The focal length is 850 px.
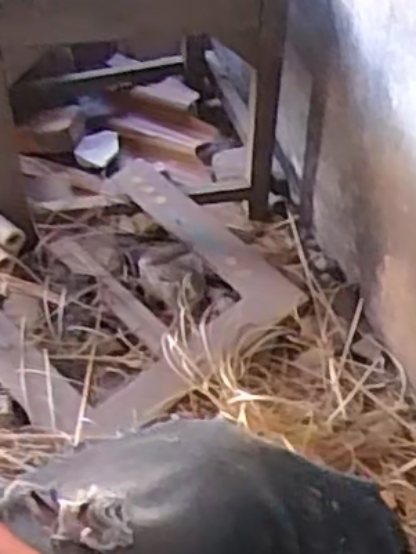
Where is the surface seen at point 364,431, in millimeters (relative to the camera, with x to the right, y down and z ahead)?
(190, 188, 1020)

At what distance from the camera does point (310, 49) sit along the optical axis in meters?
1.191

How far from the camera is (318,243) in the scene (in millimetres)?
1361

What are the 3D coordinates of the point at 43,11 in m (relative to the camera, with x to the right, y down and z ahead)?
(-0.203, -0.330, 1.079)

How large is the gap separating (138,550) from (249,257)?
83.0 cm

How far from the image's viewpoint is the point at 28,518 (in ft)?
1.567

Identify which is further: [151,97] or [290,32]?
[151,97]

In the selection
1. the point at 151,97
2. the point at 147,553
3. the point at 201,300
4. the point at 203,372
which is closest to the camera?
the point at 147,553

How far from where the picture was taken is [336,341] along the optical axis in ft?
3.811

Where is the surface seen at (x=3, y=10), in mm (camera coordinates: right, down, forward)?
(-253, -332, 1085)

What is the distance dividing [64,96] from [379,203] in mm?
781

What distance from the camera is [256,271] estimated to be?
4.074ft

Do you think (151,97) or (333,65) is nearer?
(333,65)

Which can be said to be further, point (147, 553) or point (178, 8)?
point (178, 8)

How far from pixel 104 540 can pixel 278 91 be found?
3.145 feet

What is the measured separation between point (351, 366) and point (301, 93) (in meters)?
0.419

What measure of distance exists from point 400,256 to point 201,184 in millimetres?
452

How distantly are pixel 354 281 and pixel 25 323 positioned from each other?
47.2 cm

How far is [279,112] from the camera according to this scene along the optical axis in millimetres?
1327

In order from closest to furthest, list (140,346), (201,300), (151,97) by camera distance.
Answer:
(140,346)
(201,300)
(151,97)

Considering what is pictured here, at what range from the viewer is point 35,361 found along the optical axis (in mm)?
1148

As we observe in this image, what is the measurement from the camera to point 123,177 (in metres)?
1.394

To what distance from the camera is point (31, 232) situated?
1323 mm
